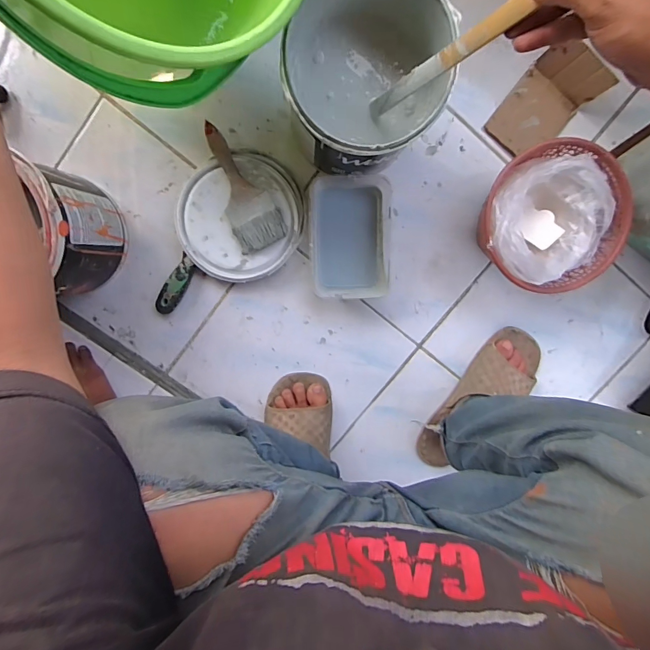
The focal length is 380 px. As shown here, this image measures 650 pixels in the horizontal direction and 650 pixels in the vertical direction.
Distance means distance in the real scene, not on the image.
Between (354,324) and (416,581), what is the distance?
40.5 cm

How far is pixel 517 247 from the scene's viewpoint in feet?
1.581

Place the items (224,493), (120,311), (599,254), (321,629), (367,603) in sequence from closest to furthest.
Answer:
(321,629), (367,603), (224,493), (599,254), (120,311)

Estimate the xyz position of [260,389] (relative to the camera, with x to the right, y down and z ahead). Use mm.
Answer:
(-107, 107, 639)

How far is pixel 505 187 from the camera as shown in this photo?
51.0cm

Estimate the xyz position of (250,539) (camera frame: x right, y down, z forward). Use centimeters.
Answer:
(-5.4, 15.6, 27.8)

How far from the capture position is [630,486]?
263 mm

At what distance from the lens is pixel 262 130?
56.3 cm

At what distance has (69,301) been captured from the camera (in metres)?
0.593

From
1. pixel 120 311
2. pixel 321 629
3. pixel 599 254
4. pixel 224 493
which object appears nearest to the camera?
pixel 321 629

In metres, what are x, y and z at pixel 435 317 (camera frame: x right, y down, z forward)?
(0.180, -0.013, 0.627)

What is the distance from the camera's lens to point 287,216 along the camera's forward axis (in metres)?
0.562

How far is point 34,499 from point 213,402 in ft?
0.408

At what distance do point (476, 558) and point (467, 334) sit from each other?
0.428 m

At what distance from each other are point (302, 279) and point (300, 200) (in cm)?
11.9

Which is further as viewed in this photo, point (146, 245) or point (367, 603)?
point (146, 245)

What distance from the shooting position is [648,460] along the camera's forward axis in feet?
0.871

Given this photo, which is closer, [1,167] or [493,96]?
[1,167]

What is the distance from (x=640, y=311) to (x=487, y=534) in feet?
1.693

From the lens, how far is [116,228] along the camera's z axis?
54.7 cm

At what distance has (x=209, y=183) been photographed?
1.803ft

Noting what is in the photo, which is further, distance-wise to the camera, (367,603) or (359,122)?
(359,122)

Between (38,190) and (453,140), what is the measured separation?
54.1cm
